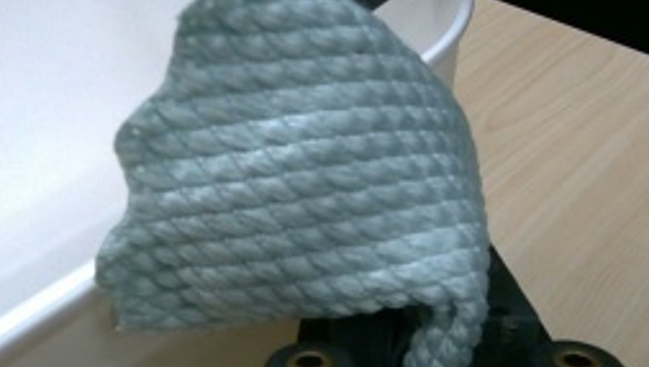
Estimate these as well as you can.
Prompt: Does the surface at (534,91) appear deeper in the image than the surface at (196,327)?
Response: yes

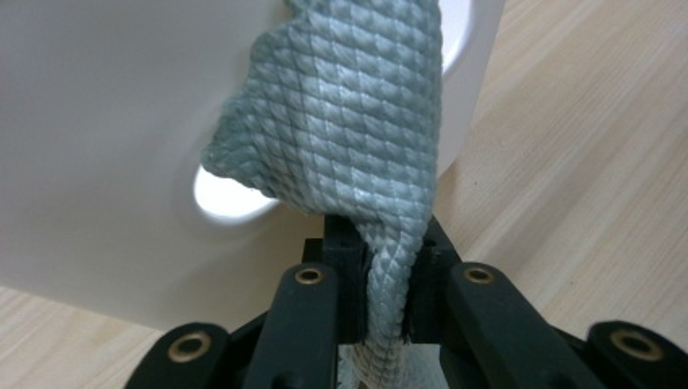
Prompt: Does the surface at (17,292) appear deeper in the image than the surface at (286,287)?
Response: yes

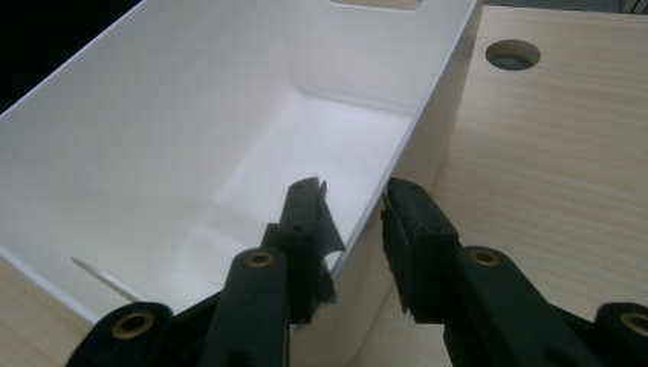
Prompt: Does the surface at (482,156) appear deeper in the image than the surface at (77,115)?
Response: yes

